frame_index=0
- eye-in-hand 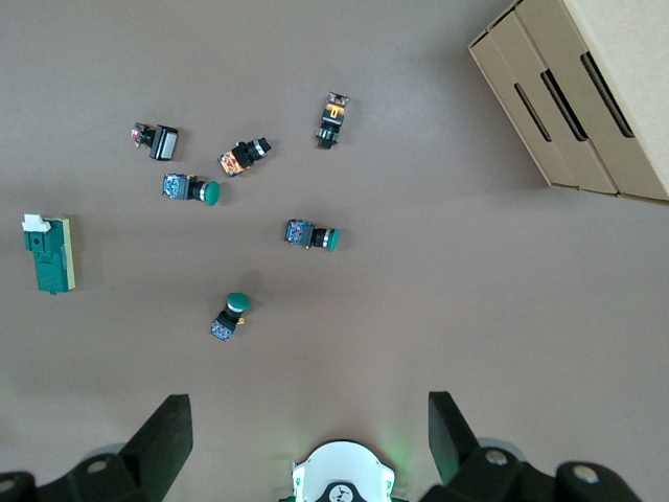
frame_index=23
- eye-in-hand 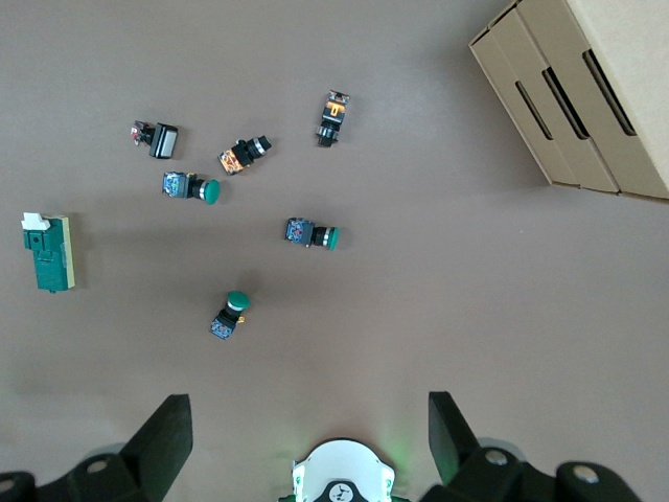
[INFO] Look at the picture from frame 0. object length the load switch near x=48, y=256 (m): 0.13
